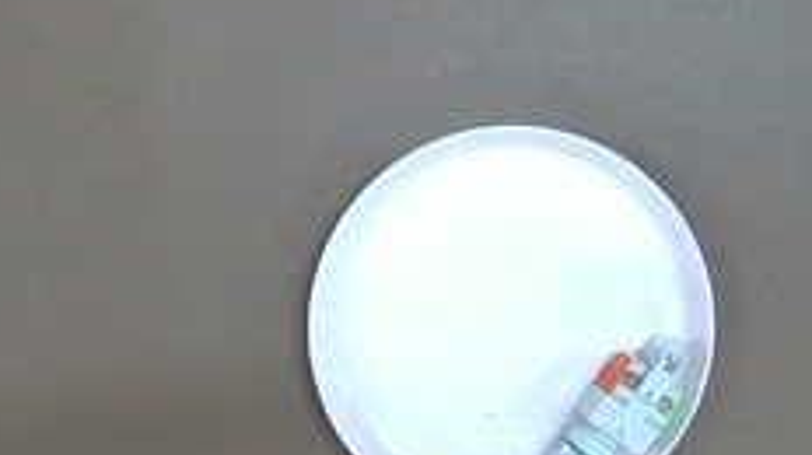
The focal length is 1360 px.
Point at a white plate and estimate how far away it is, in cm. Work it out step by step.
Location: (512, 257)
Opposite edges: (309, 327), (712, 327)
Apparent size = 712 - 309 = 403 px
True size ≈ 18.3 cm
Distance = focal length · true size / apparent size = 1360 · 18.3 / 403 = 61.8 cm
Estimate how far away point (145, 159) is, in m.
0.629
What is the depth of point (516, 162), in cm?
62.1
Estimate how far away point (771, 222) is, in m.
0.627
